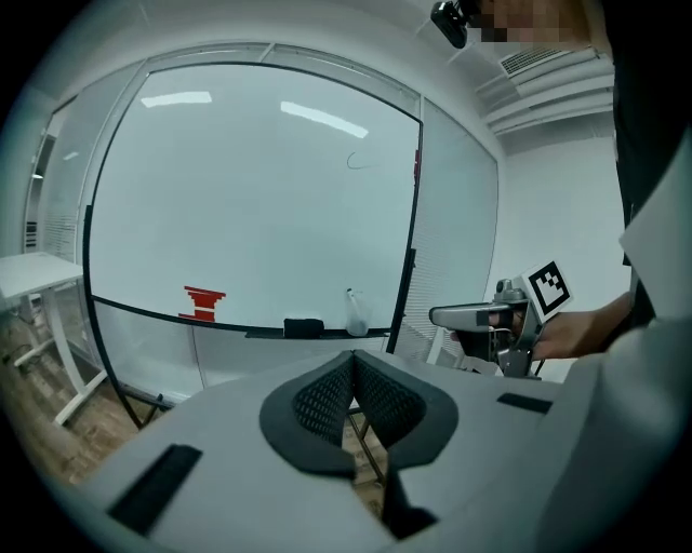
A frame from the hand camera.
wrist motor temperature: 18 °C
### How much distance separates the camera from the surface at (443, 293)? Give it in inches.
45.1 inches.

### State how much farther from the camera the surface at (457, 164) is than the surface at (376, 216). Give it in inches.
19.3 inches.

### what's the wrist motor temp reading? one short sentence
The wrist motor is reading 18 °C.

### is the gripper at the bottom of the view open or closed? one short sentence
The gripper looks closed, with its fingertips touching.

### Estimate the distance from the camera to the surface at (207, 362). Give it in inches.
18.5 inches.

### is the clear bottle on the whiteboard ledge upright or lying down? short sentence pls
The bottle is standing upright.

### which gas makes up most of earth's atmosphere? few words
Nitrogen, about 78 percent

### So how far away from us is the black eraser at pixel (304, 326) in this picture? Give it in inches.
18.3 inches.

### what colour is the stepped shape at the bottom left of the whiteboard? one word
Red

